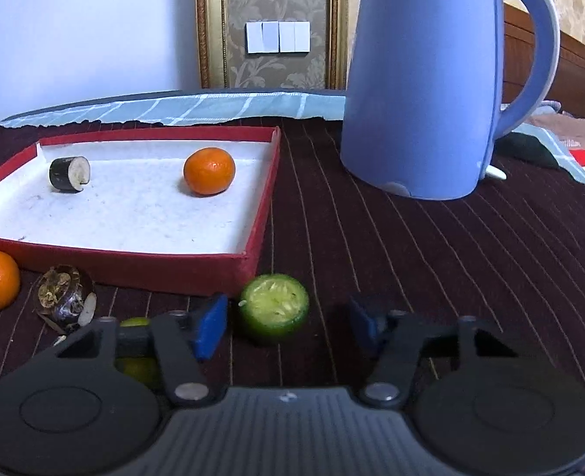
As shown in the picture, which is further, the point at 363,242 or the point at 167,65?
the point at 167,65

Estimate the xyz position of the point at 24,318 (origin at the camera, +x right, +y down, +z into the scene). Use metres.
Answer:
(-0.170, 0.054, 0.150)

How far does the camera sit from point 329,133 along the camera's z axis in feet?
1.23

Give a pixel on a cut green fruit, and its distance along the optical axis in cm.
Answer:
(274, 313), 13.9 cm

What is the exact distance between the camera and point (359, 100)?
26.7 cm

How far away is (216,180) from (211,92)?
0.40m

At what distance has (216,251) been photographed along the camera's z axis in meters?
0.20

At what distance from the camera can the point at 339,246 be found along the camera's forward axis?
212 millimetres

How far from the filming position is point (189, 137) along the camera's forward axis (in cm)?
30.5

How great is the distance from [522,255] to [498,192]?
3.98 inches

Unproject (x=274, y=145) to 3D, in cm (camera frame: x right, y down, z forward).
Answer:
(-1.6, -8.1, 27.7)

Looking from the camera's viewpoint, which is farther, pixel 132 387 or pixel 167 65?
pixel 167 65

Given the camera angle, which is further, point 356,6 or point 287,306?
point 356,6

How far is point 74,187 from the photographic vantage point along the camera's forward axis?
0.26m

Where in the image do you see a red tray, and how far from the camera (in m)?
(124, 268), 0.159 m

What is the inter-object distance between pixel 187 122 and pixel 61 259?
32.4 centimetres

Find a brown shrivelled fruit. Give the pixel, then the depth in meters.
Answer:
(64, 296), 0.143 meters

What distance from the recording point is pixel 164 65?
2.671 ft

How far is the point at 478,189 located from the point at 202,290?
0.868ft

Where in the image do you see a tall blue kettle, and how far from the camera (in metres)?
(423, 74), 0.213 metres

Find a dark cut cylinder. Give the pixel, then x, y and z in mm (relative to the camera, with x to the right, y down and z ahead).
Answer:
(69,174), at (-210, -57, 250)

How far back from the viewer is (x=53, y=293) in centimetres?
14.3
